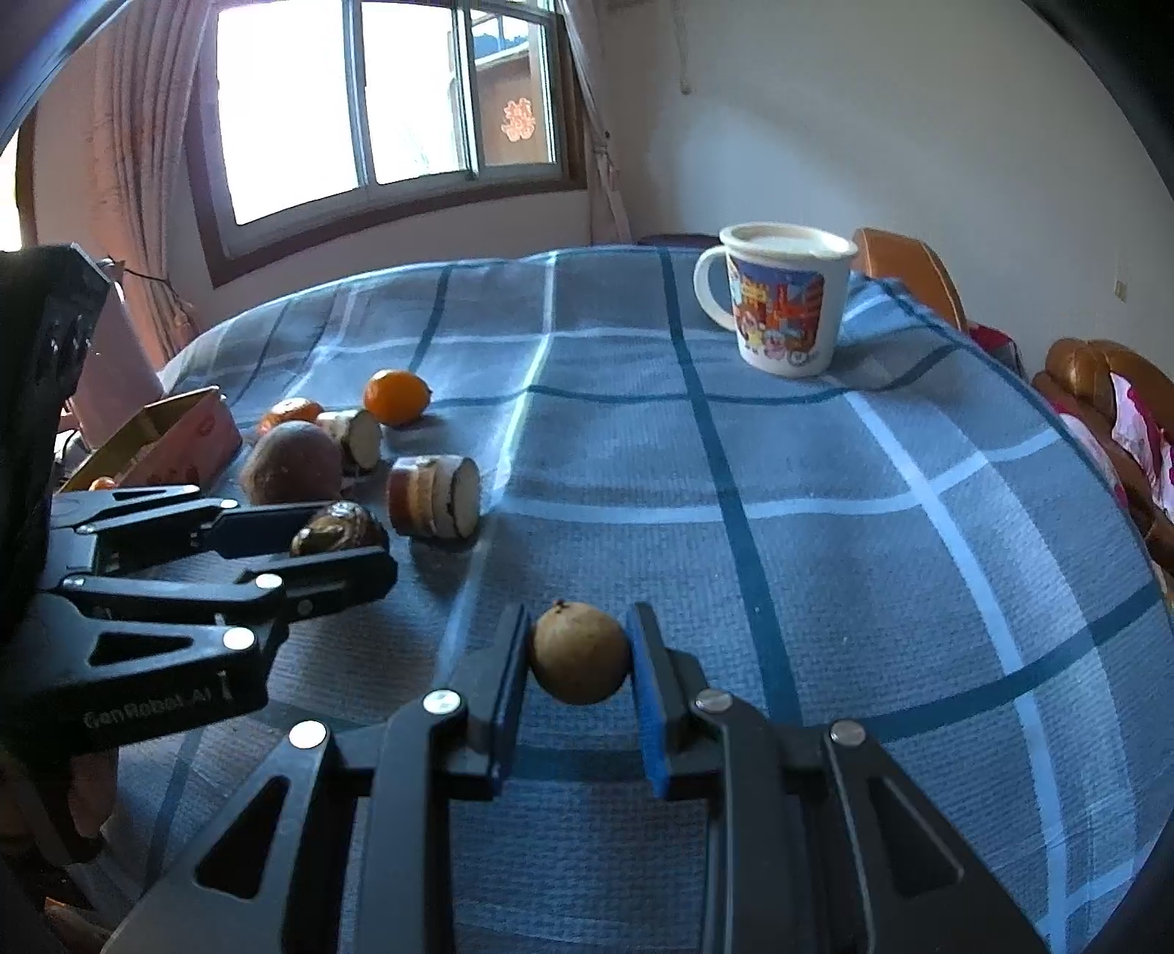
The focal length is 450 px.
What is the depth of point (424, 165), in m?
1.334
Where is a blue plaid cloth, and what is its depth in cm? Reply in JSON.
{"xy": [886, 541], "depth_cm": 15.9}
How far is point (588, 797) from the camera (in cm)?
10.4
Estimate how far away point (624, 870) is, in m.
0.087
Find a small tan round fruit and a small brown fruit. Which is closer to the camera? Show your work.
Small tan round fruit: pixel (580, 654), depth ≈ 10.1 cm
Small brown fruit: pixel (295, 465), depth ≈ 17.2 cm
Depths: 10.1 < 17.2
Answer: small tan round fruit
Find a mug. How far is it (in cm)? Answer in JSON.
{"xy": [789, 273], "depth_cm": 22.8}
